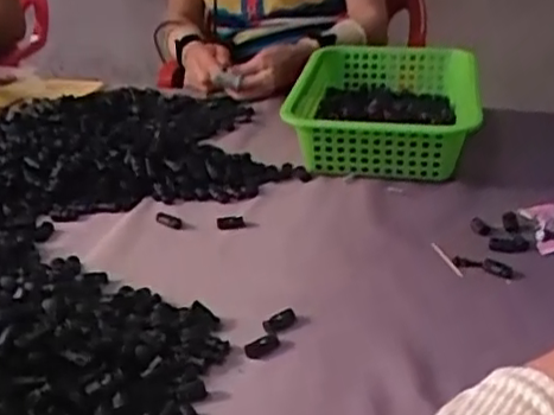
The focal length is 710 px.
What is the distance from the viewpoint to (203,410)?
1.665 ft

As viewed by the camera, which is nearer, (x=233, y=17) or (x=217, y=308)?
(x=217, y=308)

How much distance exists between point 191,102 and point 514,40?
2.482 ft

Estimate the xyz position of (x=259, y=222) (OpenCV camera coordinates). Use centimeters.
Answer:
(-1.9, 1.5, 74.4)

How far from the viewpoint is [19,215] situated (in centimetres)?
75.1

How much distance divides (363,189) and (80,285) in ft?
1.104

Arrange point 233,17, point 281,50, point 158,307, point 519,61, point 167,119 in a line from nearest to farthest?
point 158,307, point 167,119, point 281,50, point 233,17, point 519,61

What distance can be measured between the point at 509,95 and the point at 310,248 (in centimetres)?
92.1

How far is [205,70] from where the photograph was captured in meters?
1.073

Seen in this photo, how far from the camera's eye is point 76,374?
1.621ft

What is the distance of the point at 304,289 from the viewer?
2.068ft

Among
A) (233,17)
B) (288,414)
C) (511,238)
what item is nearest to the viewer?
(288,414)

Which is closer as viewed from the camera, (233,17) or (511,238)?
(511,238)

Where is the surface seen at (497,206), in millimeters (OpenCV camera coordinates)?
(229, -1, 741)

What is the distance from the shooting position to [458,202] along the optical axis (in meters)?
0.768

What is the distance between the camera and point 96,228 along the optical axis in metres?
0.751

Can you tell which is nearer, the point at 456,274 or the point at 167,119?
the point at 456,274

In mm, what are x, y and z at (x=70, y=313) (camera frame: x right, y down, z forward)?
(-155, 80, 535)

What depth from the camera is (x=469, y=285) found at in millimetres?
641

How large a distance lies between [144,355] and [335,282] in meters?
0.196

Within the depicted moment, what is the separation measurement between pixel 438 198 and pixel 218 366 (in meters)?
0.348

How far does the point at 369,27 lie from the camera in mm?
1177

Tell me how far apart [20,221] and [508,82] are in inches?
41.27
